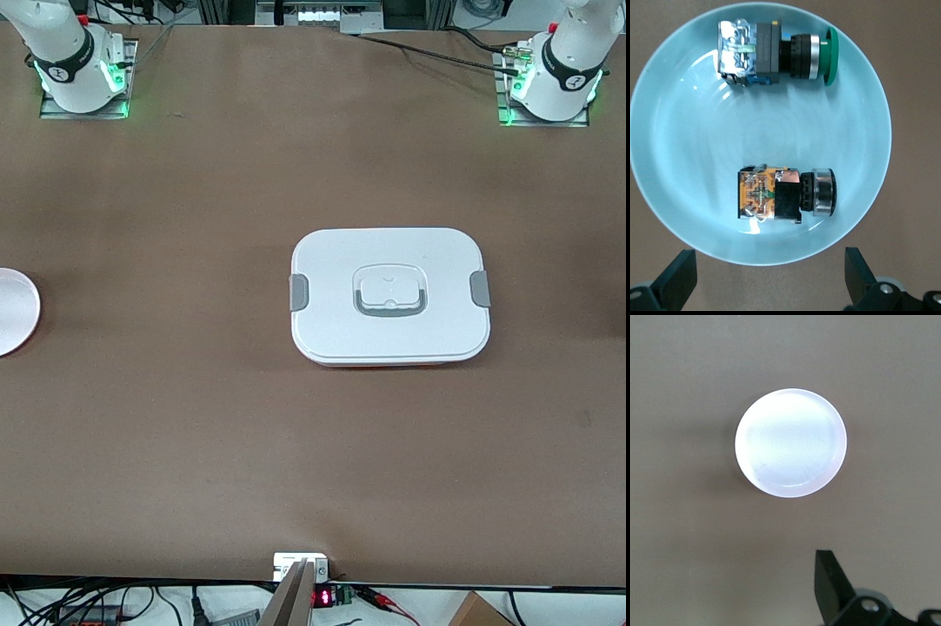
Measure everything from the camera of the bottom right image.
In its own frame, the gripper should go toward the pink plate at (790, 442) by 0.095 m to the right and 0.005 m up.
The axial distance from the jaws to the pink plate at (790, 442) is 0.400 m.
